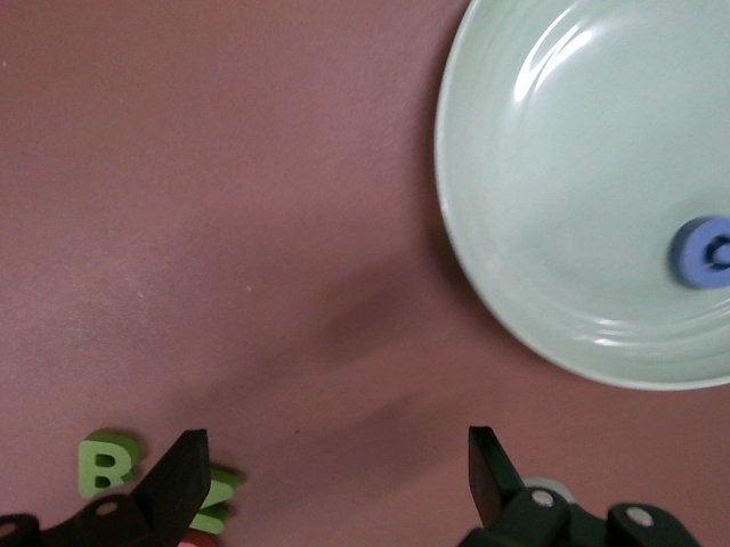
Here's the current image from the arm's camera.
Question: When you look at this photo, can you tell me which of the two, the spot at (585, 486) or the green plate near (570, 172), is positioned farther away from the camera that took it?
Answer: The spot at (585, 486)

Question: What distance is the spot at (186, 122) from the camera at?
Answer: 18.4 centimetres

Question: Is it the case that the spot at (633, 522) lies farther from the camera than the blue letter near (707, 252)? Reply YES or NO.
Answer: NO

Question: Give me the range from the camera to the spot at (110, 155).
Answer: 18.6 centimetres

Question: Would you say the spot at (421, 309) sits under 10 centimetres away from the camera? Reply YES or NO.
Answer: NO

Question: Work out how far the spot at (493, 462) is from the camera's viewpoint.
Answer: 12.3 centimetres

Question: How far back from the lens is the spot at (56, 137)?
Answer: 18.4 centimetres

